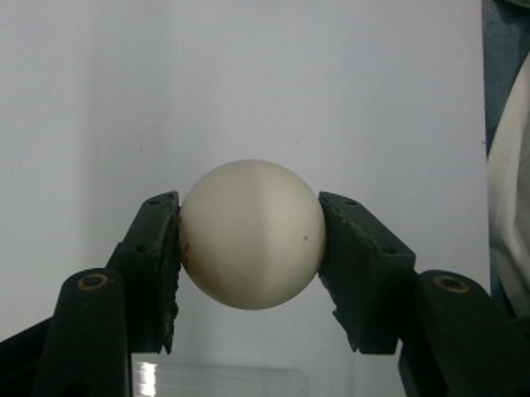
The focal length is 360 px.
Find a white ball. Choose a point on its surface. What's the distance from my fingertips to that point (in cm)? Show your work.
Where the fingertips would meet: at (247, 222), depth ≈ 11.4 cm
White ball: at (252, 217), depth ≈ 7.6 cm
Forward = object depth - fingertip depth = 7.6 - 11.4 = -3.8 cm
Right of the fingertips ≈ -0.2 cm
Down from the fingertips ≈ -0.3 cm
Straight-line distance = √(forward² + right² + down²) = √((-3.8)² + (-0.2)² + (-0.3)²) = 3.8 cm
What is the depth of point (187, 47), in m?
0.298
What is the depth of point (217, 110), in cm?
29.2
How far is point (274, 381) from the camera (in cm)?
28.0
